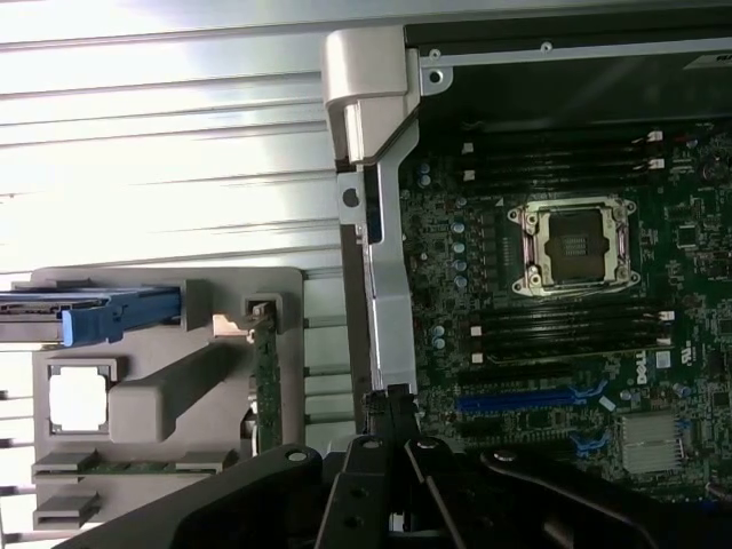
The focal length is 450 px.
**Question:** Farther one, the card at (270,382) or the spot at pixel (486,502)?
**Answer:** the card at (270,382)

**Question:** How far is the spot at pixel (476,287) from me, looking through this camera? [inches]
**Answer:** 13.7in

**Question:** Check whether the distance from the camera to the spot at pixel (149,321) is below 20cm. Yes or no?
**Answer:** no

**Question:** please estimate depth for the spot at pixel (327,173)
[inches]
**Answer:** 14.3in

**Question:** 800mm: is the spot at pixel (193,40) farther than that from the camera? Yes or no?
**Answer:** no

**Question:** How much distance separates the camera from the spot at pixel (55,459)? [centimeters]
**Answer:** 34.8cm

